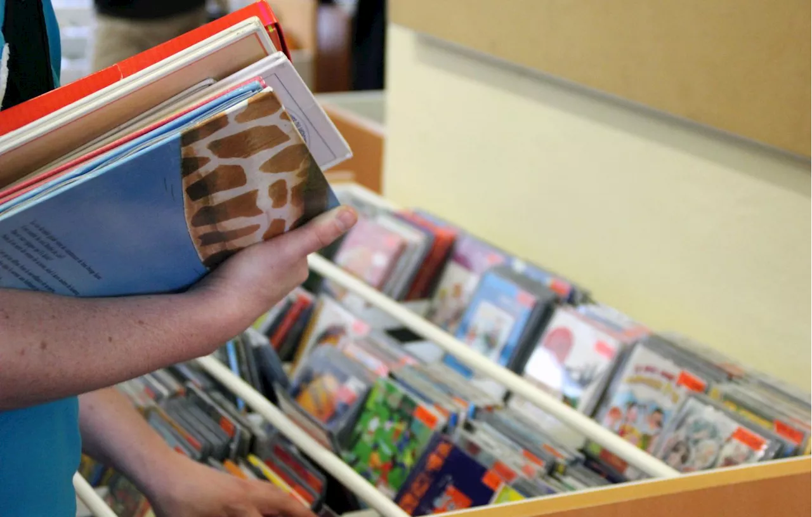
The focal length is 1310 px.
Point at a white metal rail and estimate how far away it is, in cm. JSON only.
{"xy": [493, 371], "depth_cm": 177.6}
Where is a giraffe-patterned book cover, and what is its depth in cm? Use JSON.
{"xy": [248, 177], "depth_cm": 126.4}
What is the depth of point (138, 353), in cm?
122.2
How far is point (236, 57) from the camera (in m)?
1.280
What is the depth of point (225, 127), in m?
1.215
